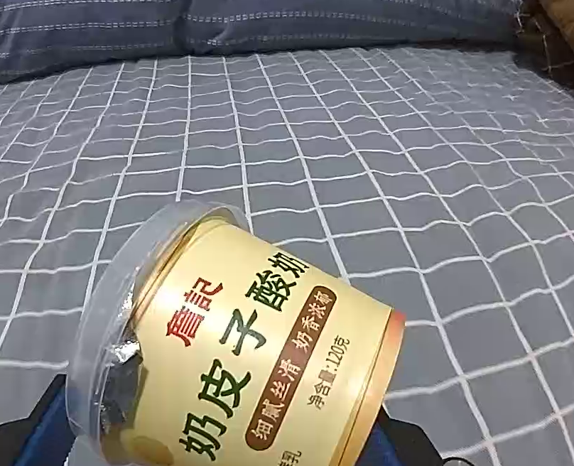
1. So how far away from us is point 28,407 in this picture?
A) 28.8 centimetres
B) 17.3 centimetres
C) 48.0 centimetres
B
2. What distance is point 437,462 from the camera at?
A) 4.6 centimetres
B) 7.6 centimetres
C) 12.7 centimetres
B
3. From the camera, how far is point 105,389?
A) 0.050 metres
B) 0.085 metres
B
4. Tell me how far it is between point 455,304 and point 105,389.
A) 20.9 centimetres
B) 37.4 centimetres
A
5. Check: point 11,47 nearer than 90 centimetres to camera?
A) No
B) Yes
B
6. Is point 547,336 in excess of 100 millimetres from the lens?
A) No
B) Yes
B
